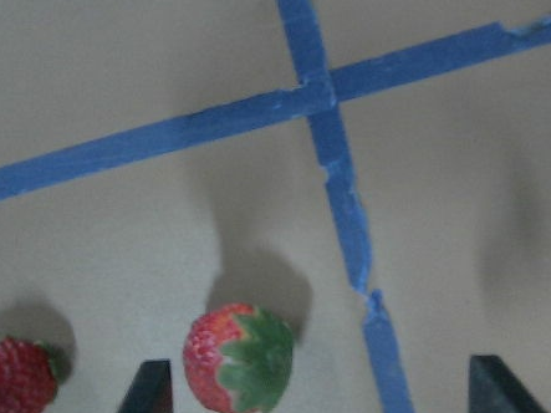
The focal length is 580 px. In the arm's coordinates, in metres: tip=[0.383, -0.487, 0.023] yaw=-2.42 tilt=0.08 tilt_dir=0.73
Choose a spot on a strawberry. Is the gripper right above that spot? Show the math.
Strawberry: at (238, 346)
Spot straight below the gripper: (319, 344)
Offset right in the picture ~ -0.022 m
Offset up in the picture ~ 0.009 m
Picture right, in the arm's axes = (cos(yaw), sin(yaw)) = (cos(-2.42), sin(-2.42)) = (-0.751, -0.661)
Picture up, in the arm's axes = (-sin(yaw), cos(yaw)) = (0.661, -0.751)
Move = offset right * picture right + offset up * picture up = -0.022 * (-0.751, -0.661) + 0.009 * (0.661, -0.751) = (0.022, 0.008) m
New position = tip + move = (0.383, -0.487) + (0.022, 0.008) = (0.405, -0.479) m
Distance to move = sqrt(0.022**2 + 0.008**2) = 0.023 m
Lined up (within 0.02 m)? 0.023 >= 0.02, so no
